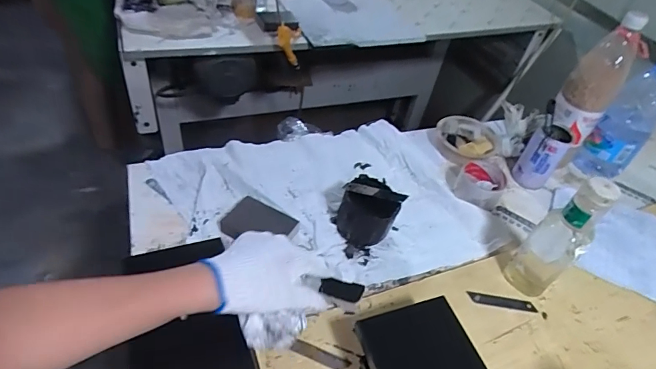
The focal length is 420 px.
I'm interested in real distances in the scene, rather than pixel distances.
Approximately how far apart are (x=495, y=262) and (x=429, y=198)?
0.15 m

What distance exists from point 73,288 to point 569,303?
0.64 metres

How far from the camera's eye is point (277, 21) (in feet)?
3.86

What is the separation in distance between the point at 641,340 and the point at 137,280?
2.181 feet

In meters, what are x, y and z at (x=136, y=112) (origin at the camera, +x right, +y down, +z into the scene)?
(-0.512, -0.191, 1.108)

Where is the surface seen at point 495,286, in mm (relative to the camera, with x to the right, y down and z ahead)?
(251, 153, 621)

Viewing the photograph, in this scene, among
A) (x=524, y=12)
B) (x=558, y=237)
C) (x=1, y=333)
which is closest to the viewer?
(x=1, y=333)

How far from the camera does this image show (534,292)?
618 mm

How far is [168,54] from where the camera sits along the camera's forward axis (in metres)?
1.03

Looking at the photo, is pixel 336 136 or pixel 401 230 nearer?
pixel 401 230

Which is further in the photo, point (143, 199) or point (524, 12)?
point (524, 12)

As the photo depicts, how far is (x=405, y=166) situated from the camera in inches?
32.00

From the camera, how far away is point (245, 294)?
1.307ft

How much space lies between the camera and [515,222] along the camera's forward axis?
2.457 ft

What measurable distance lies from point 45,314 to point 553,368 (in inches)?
22.65

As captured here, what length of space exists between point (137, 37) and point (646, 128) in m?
1.13

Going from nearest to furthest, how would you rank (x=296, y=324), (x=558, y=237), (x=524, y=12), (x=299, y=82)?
(x=296, y=324)
(x=558, y=237)
(x=524, y=12)
(x=299, y=82)

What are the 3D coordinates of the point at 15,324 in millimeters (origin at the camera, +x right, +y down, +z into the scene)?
(-231, 103, 306)

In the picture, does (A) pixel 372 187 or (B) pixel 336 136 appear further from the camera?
(B) pixel 336 136

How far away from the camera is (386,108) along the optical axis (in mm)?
2182

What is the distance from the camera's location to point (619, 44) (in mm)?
697

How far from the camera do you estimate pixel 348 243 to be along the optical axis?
25.71 inches

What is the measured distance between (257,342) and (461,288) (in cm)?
31.2
